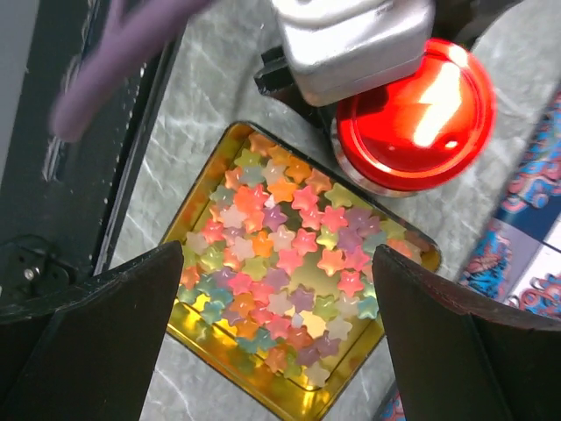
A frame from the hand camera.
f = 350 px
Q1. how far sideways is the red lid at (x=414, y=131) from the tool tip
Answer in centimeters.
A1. Looks like 5.6 centimeters to the right.

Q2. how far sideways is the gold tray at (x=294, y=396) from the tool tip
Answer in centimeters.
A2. Looks like 1.2 centimeters to the right.

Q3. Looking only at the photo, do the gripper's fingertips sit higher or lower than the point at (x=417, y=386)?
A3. The gripper's fingertips are higher in the photo.

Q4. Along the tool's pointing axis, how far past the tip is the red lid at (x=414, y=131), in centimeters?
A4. Roughly 3.2 centimeters ahead of the tips.

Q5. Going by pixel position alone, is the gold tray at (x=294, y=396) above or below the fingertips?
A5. In the photo, the gold tray at (x=294, y=396) is below the fingertips.

